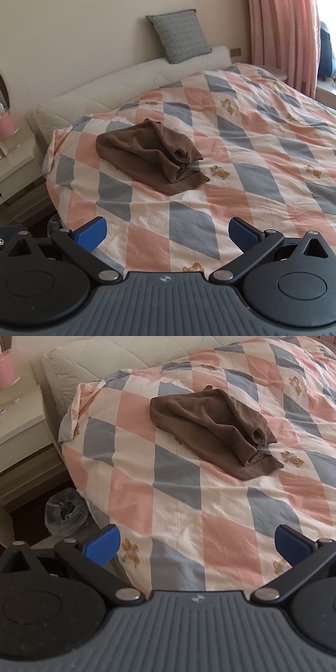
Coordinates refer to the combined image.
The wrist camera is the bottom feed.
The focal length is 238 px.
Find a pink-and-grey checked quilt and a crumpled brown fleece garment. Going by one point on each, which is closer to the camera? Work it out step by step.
Pink-and-grey checked quilt: at (266, 521), depth ≈ 53.9 cm
Crumpled brown fleece garment: at (215, 432), depth ≈ 64.1 cm
Depths: 53.9 < 64.1
Closer to the camera: pink-and-grey checked quilt
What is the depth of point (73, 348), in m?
0.81
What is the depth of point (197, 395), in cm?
69.0
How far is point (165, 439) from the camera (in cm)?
64.0
